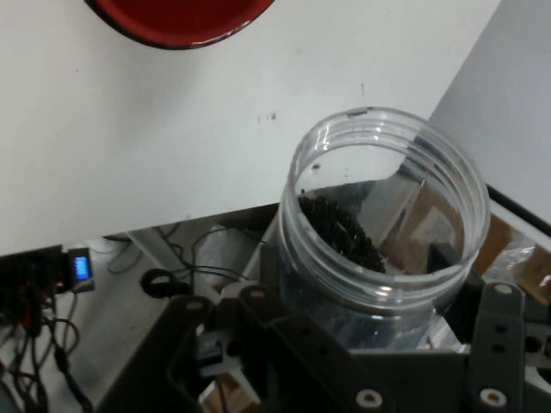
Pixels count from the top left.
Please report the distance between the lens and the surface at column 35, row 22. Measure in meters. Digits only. 0.255
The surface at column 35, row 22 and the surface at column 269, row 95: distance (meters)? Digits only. 0.213
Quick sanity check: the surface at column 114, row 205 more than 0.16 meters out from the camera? yes
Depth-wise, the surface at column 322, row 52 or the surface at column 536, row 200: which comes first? surface at column 322, row 52
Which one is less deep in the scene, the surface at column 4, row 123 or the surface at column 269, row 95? surface at column 4, row 123
